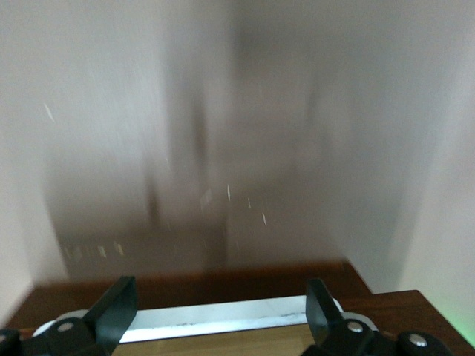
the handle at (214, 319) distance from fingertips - 1.1 inches
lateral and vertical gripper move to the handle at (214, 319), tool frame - left: 0.2 inches, down: 1.0 inches
